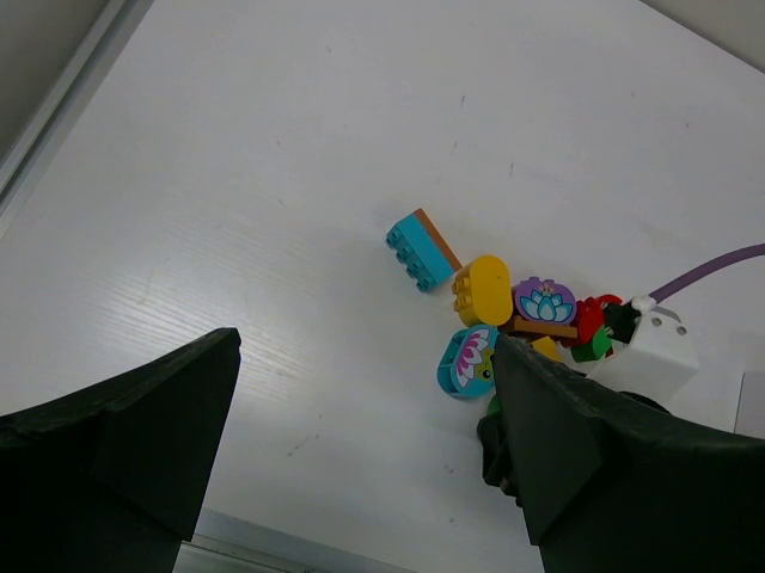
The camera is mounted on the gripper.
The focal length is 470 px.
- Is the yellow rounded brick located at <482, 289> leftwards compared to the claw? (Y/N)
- N
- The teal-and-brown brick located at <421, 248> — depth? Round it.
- 0.39 m
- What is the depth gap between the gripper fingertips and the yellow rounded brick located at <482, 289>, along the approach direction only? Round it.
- 0.17 m
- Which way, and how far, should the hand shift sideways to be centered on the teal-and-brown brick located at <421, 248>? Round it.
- right by 0.04 m
